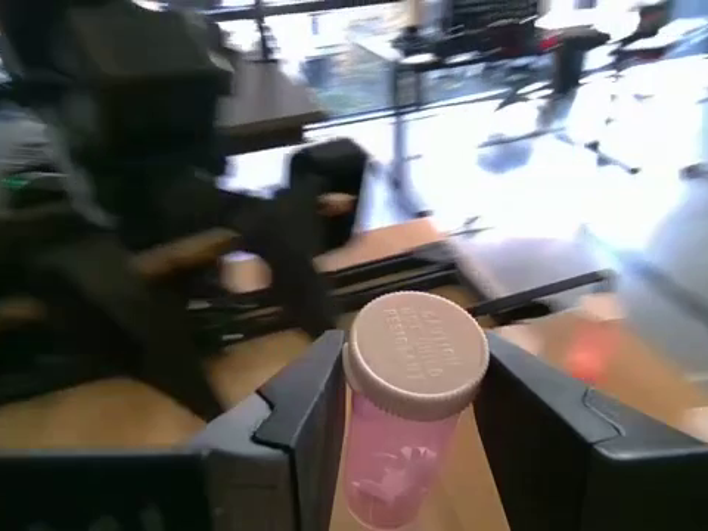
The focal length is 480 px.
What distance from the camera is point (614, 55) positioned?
2.873m

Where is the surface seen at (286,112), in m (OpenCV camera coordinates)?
(-0.125, -0.285, 0.898)

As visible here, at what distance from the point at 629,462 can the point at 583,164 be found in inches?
126.71

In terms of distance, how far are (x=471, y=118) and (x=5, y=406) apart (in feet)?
11.976

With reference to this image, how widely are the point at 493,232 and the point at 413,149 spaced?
1168 millimetres

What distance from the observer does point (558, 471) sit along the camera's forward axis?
66mm

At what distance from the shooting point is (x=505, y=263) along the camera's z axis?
2129mm

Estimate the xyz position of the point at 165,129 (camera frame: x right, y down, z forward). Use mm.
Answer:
(-78, -57, 202)

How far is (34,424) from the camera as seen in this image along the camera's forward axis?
52.3cm

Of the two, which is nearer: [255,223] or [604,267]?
[255,223]

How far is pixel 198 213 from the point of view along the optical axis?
0.643ft

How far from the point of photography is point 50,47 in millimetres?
211

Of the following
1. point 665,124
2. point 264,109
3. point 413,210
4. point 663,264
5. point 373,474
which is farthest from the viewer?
point 665,124

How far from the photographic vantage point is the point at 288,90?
103.0 centimetres

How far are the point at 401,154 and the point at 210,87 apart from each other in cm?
269.6

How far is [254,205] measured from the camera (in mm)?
209

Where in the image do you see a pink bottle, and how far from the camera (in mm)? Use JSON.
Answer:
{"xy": [403, 406], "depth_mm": 84}

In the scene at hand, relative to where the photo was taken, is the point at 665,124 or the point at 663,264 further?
the point at 665,124
